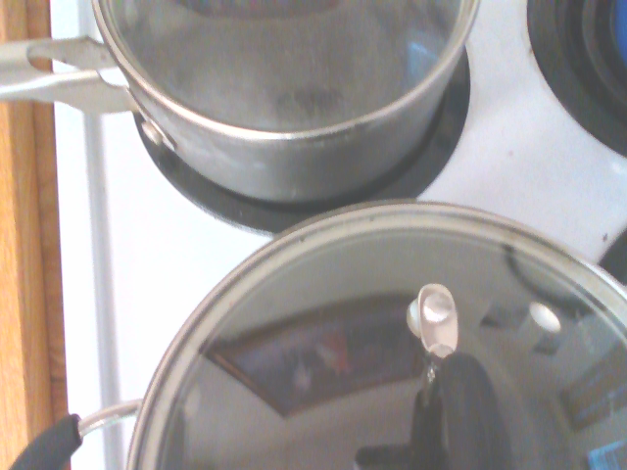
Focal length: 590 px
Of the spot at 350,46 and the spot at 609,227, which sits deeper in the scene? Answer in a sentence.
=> Checking the spot at 350,46 against the spot at 609,227, the farther from the camera turns out to be the spot at 609,227.
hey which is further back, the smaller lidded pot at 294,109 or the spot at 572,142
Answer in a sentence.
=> Of the two, the smaller lidded pot at 294,109 and the spot at 572,142, the farther is the spot at 572,142.
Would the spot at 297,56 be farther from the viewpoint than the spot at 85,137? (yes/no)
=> No.
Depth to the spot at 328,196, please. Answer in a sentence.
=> In this image, the depth of the spot at 328,196 is roughly 30.5 centimeters.
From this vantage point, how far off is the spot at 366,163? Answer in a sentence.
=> Judging by eye, the spot at 366,163 is 27.8 centimeters from the camera.
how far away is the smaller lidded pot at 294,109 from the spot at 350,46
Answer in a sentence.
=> The Euclidean distance from the spot at 350,46 to the smaller lidded pot at 294,109 measures 4.4 centimeters.
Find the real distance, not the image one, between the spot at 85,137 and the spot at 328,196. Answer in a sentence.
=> The real-world distance between the spot at 85,137 and the spot at 328,196 is approximately 14.1 centimeters.
